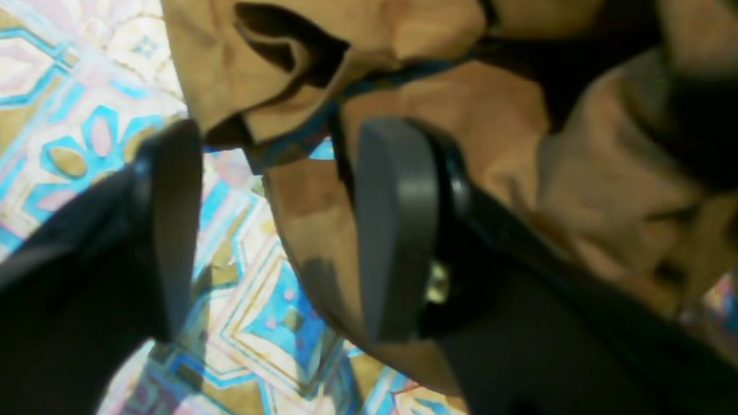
[request] Compute the norm of the vector from the surface at (653, 225) to the shirt at (439, 10). Round it.
[reply] 0.12 m
[request] Compute the norm of the vector from the surface at (618, 18) to the surface at (291, 121). Round it.
[reply] 0.14 m
[request] Compute the norm of the vector from the surface at (234, 283) to the surface at (102, 158). Round it.
[reply] 0.08 m
[request] Compute the norm of the vector from the surface at (496, 75) to the surface at (183, 3). Round it.
[reply] 0.14 m
[request] From this vantage point, how far off is the surface at (653, 225)? Round it.
[reply] 0.20 m
[request] Depth to the shirt at (439, 10), please. Round it.
[reply] 0.23 m
[request] Please report the distance between the lens and the surface at (234, 283). Round it.
[reply] 0.21 m
